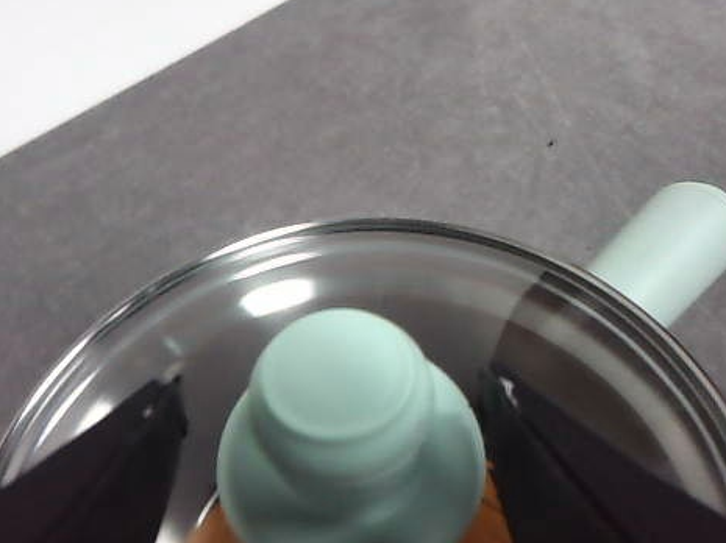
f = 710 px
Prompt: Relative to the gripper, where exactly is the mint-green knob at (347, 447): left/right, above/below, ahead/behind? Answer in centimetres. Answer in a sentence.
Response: 0.1 cm right, 0.0 cm down and 1.4 cm back to get there.

